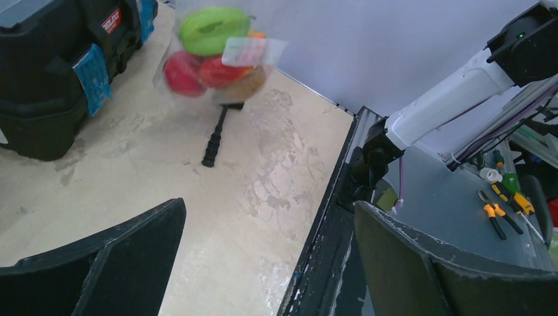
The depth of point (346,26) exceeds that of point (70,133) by 12.4 inches.
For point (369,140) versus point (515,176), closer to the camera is point (369,140).
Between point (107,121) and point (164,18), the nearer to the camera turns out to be point (107,121).
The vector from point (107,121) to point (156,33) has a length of 12.8 inches.
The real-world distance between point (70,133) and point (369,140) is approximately 19.8 inches.
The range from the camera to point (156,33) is 28.1 inches.
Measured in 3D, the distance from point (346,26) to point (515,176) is 27.2 inches.
